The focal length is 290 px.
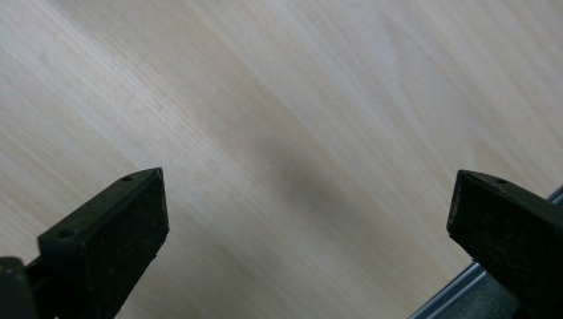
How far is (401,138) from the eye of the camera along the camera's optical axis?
0.17m

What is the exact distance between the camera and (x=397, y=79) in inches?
6.35

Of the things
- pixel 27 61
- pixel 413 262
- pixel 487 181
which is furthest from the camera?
pixel 413 262

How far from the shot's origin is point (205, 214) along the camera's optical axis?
0.17m

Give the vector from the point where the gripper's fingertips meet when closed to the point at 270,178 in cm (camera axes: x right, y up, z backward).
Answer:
(-1.5, -0.5, -5.6)

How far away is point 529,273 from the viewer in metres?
0.06

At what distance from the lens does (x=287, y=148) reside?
166 mm

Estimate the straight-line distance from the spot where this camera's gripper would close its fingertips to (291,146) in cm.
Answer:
5.5

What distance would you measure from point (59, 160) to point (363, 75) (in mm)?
177

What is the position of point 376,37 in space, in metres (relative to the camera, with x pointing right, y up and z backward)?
(0.052, 0.066, -0.156)

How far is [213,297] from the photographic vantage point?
0.18 meters

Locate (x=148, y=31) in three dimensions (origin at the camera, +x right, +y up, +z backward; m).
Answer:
(-0.070, 0.067, -0.151)

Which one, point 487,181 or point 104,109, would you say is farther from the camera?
point 104,109

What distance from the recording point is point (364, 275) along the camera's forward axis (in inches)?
7.23

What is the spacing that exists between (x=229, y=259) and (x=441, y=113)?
0.15m

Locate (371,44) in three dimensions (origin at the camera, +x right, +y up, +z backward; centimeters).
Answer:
(4.9, 6.3, -15.7)

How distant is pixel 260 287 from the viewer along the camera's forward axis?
0.598 ft

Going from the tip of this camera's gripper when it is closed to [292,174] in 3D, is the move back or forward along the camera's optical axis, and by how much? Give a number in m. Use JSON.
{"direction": "forward", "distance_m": 0.057}

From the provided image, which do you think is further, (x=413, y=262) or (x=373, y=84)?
(x=413, y=262)

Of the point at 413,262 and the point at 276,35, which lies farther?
the point at 413,262

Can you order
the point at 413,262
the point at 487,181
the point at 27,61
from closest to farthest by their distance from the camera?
the point at 487,181
the point at 27,61
the point at 413,262

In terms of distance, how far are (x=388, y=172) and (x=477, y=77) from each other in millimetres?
73

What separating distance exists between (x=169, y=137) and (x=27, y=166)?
81mm

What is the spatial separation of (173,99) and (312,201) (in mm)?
98

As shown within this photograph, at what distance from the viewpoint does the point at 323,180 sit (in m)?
0.17

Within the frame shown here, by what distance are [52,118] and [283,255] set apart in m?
0.15

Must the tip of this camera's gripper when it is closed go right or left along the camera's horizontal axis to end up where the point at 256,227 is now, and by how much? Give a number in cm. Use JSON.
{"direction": "left", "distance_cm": 2.3}
